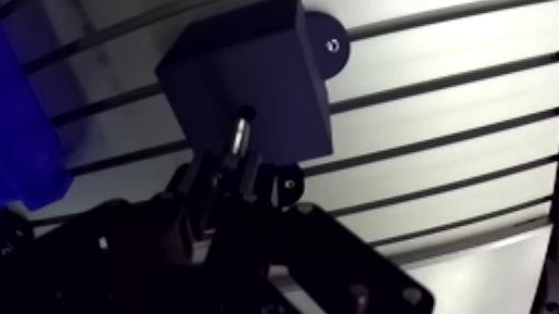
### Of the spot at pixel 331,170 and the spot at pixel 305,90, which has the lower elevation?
The spot at pixel 331,170

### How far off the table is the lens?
9.9 in

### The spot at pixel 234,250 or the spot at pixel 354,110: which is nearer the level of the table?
The spot at pixel 354,110

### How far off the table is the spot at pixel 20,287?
7.9 in

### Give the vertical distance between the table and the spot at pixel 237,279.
7.6 in

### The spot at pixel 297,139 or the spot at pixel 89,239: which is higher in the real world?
The spot at pixel 89,239

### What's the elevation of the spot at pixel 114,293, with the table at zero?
8.0 in

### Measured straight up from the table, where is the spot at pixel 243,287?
7.7 in

